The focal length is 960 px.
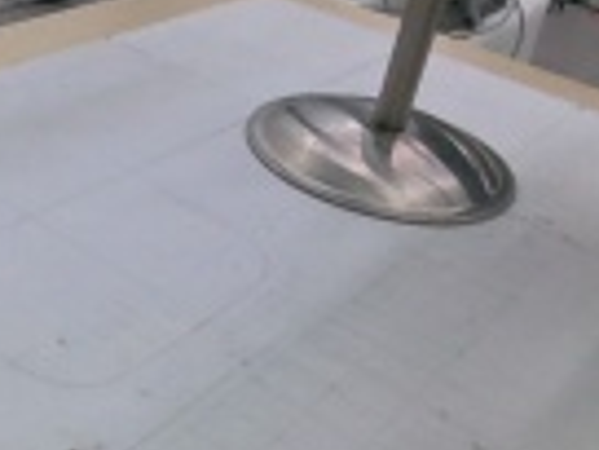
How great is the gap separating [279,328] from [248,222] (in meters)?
0.084

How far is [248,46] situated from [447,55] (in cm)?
16.2

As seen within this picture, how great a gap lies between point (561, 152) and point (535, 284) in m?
0.178

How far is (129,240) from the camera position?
42.8 centimetres

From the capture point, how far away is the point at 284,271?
43.7 centimetres

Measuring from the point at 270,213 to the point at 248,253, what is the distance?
0.043 metres

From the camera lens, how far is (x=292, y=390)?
0.367m

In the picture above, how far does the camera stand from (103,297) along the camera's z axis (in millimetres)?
386

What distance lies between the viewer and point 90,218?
0.437 metres

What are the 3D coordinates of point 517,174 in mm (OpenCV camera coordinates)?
(120, -29, 588)

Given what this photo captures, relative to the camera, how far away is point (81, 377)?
342 mm

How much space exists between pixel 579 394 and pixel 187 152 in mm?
228

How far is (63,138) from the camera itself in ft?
1.646

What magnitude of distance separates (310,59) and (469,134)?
14.1 cm

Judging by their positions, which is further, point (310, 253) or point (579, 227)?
point (579, 227)

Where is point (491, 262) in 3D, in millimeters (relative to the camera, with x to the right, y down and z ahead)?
(88, 18, 489)

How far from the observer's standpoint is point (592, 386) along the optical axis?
0.418m

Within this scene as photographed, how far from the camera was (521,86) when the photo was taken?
2.401 feet

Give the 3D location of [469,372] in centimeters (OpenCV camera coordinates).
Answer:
(6.5, 5.9, 40.5)
